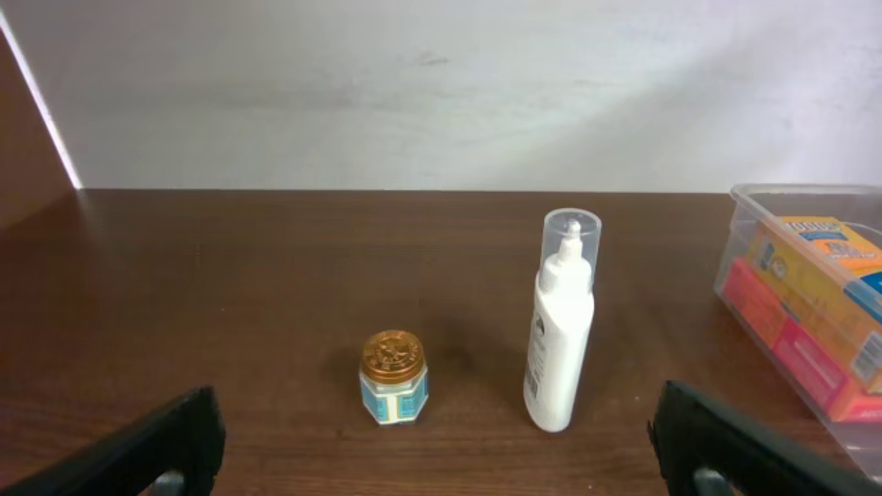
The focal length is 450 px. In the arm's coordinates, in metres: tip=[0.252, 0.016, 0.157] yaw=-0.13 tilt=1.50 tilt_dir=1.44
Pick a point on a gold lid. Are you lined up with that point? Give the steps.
Gold lid: pixel (393, 360)
Going straight down, the gripper lands: below the image
Offset right in the image ≈ -0.029 m
Offset up in the image ≈ 0.137 m
Image right, in the arm's axes = (cos(yaw), sin(yaw)) = (cos(-0.13), sin(-0.13)) = (0.992, -0.130)
Image up, in the arm's axes = (-sin(yaw), cos(yaw)) = (0.130, 0.992)
Move = offset right × image right + offset up × image up = -0.029 × (0.992, -0.130) + 0.137 × (0.130, 0.992) = (-0.011, 0.140) m
New position = tip + move = (0.252, 0.016) + (-0.011, 0.140) = (0.241, 0.156) m
Length of the move = √((-0.011)² + 0.140²) = 0.140 m
Lined up (within 0.02 m)? 0.140 ≥ 0.02, so no
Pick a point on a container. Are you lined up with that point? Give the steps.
Container: pixel (797, 287)
Going straight down, the gripper lands: below the image
Offset right in the image ≈ 0.253 m
Offset up in the image ≈ 0.192 m
Image right, in the arm's axes = (cos(yaw), sin(yaw)) = (cos(-0.13), sin(-0.13)) = (0.992, -0.130)
Image up, in the arm's axes = (-sin(yaw), cos(yaw)) = (0.130, 0.992)
Move = offset right × image right + offset up × image up = 0.253 × (0.992, -0.130) + 0.192 × (0.130, 0.992) = (0.276, 0.158) m
New position = tip + move = (0.252, 0.016) + (0.276, 0.158) = (0.528, 0.174) m
Length of the move = √(0.276² + 0.158²) = 0.318 m
Lined up (within 0.02 m)? 0.318 ≥ 0.02, so no
